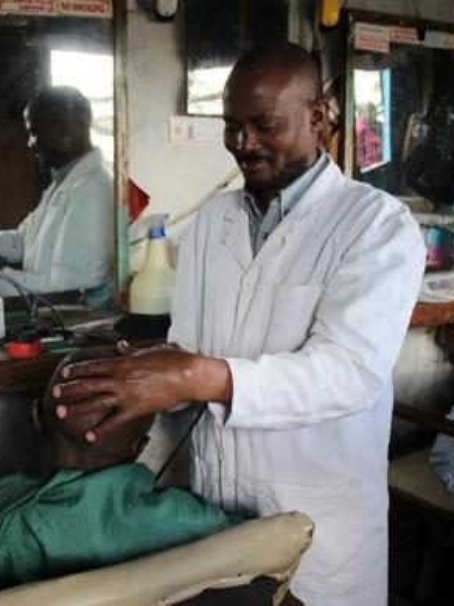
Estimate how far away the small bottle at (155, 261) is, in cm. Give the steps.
Endpoints: (158, 216), (148, 315)
Real span ≈ 27.7 cm
Span in the image = √((158 − 148)² + (315 − 216)²) = 100 px
Focal length ≈ 710 px
Depth = focal length × real span ÷ span in the image = 710 × 27.7 ÷ 100 = 196.7 cm
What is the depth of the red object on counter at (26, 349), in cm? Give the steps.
Endpoints: (5, 350), (42, 349)
Real span ≈ 8.8 cm
Span in the image = √((42 − 5)² + (350 − 349)²) = 37 px
Depth = focal length × real span ÷ span in the image = 710 × 8.8 ÷ 37 = 168.9 cm
